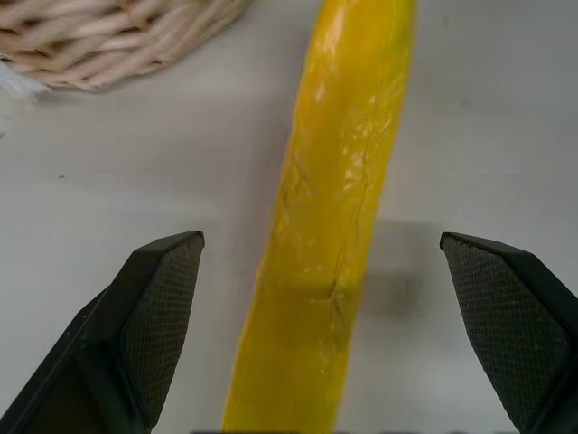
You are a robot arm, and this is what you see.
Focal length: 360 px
**In terms of distance to the camera, which is greater: the point at 357,51 or the point at 235,55? Answer in a sentence.**
My answer is the point at 235,55.

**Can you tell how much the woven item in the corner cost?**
No, I can't tell its price from a photo.

**Compare the point at 442,387 with the point at 211,58: which one is closer to the camera? Tell me briefly.**
The point at 442,387, it seems.

**In this picture, how far from the camera is the point at 303,257, in centimetres? Tell me briefly.**
Maybe 9.3 cm.

**distance camera the point located at 334,227
(Unit: centimetres) Answer in a sentence.**
I'd estimate 9.2 cm.

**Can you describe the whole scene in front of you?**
My two dark, textured gripper fingers are on either side of a long yellow object with a glossy, slightly wrinkled surface. It rests on a pale, greyish-white surface with a few small dark specks. Part of a light tan woven item, which looks like a basket, is visible in the top left corner.

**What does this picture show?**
A long, shiny yellow object lies on a pale surface between two dark gripper fingers, with part of something woven at the top left.

